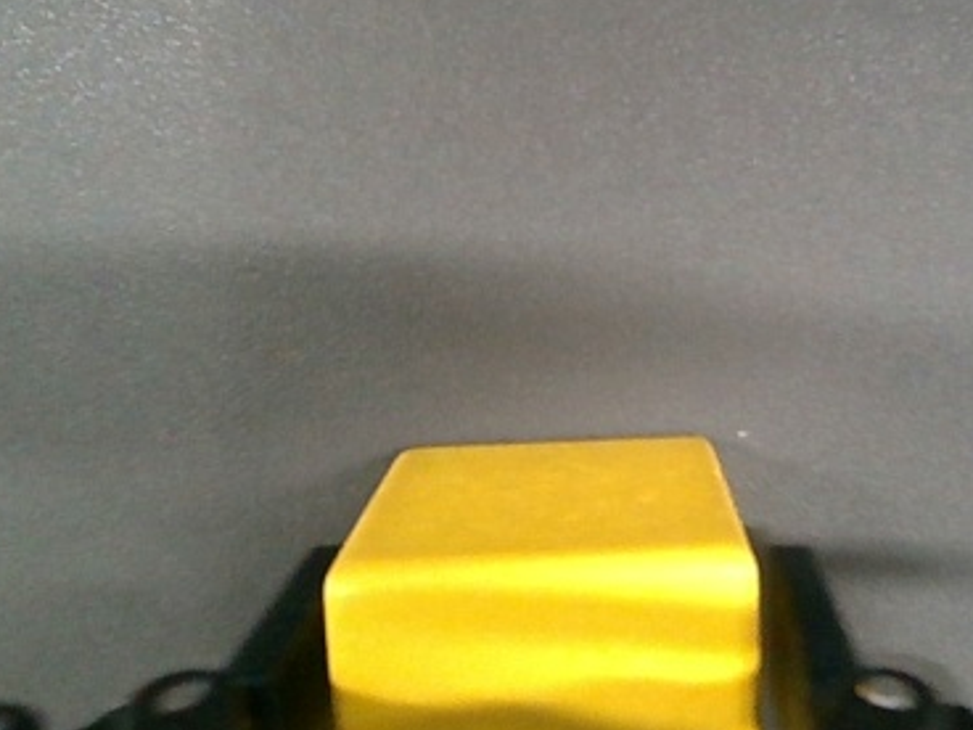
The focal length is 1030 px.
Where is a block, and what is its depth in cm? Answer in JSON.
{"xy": [543, 604], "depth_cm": 11.2}
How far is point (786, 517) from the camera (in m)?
0.162
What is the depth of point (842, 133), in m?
0.158
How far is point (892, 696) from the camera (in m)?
0.111
